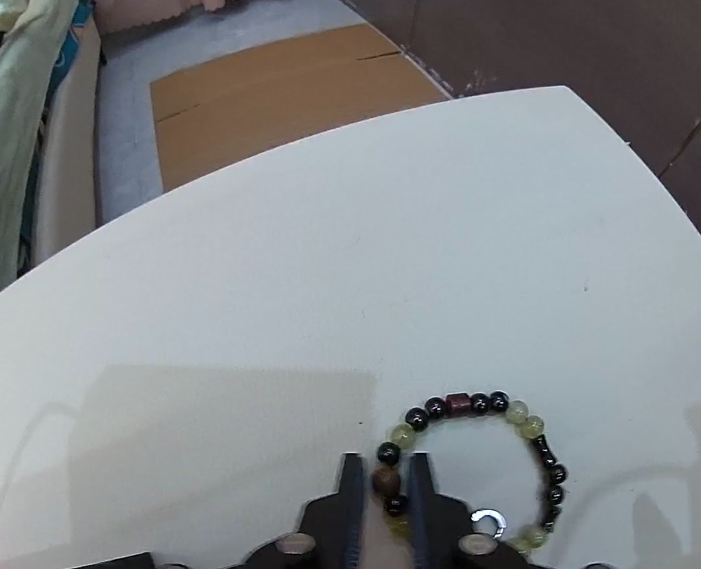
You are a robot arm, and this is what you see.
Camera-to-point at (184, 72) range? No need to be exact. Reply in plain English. 1.01 meters from the camera.
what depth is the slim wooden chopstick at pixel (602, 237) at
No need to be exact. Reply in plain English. I can't see the slim wooden chopstick here.
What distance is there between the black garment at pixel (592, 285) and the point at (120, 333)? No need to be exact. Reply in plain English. No black garment in view, so I can't say.
